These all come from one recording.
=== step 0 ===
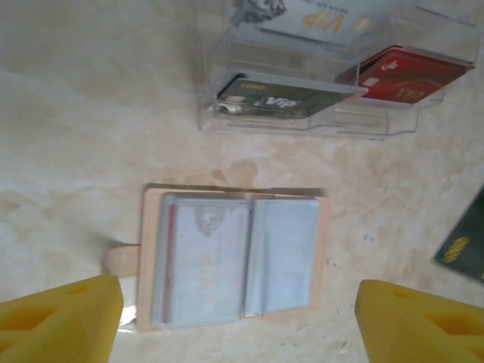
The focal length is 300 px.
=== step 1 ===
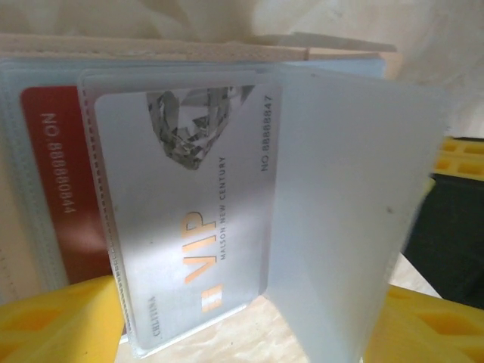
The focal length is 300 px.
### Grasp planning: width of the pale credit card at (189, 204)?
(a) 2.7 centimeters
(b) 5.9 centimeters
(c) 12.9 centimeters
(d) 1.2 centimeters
b

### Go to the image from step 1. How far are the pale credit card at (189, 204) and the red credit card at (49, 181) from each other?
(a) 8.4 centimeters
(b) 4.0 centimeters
b

